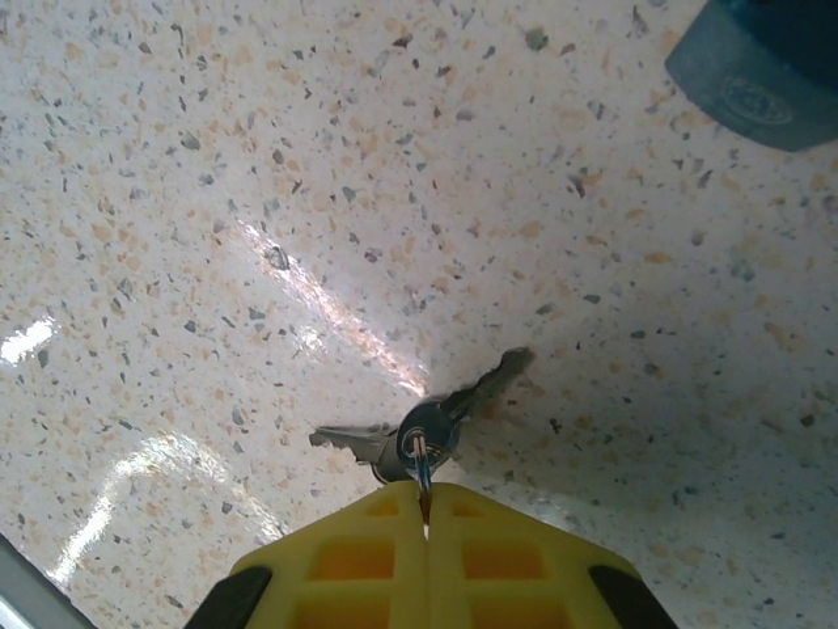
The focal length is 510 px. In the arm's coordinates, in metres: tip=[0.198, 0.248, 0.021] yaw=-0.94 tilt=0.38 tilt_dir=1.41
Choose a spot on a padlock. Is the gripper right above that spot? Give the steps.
Padlock: pixel (760, 66)
Spot straight below the gripper: (444, 477)
Offset right in the image ~ 0.045 m
Offset up in the image ~ 0.070 m
Image right, in the arm's axes = (cos(yaw), sin(yaw)) = (cos(-0.94), sin(-0.94)) = (0.590, -0.808)
Image up, in the arm's axes = (-sin(yaw), cos(yaw)) = (0.808, 0.590)
Move = offset right * image right + offset up * image up = 0.045 * (0.590, -0.808) + 0.070 * (0.808, 0.590) = (0.083, 0.005) m
New position = tip + move = (0.198, 0.248) + (0.083, 0.005) = (0.281, 0.253) m
Distance to move = sqrt(0.083**2 + 0.005**2) = 0.083 m
Lined up (within 0.02 m)? 0.083 >= 0.02, so no
